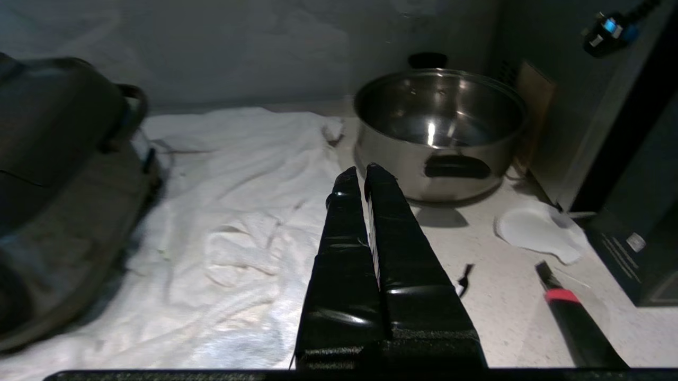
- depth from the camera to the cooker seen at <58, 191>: 325 mm
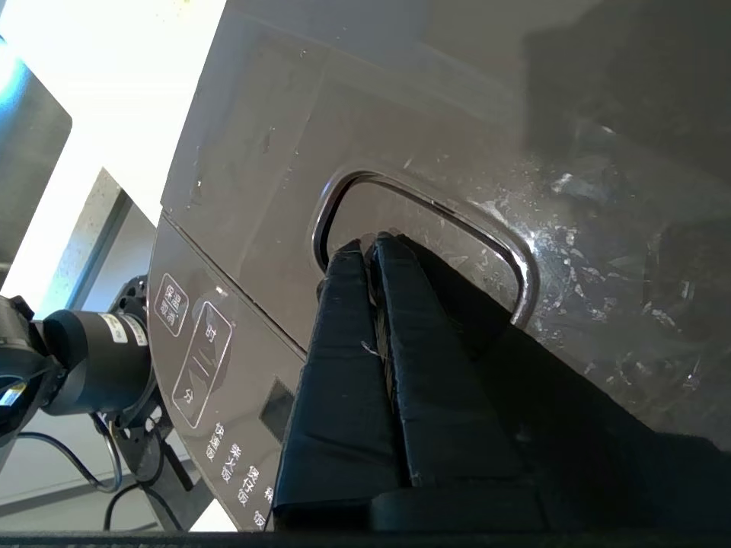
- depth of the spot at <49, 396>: 373 mm
